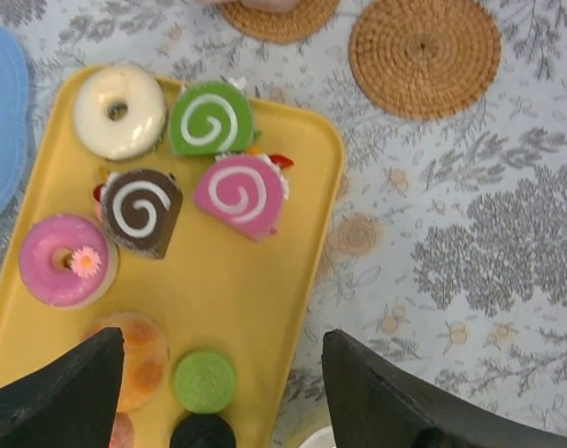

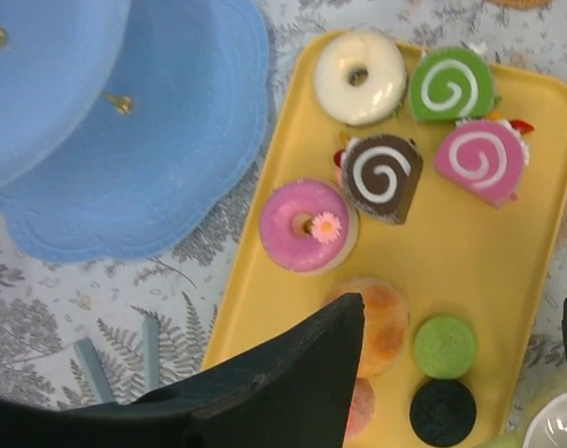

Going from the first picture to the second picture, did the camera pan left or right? Left.
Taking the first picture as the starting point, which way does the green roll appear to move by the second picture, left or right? Right.
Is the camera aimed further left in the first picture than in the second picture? No.
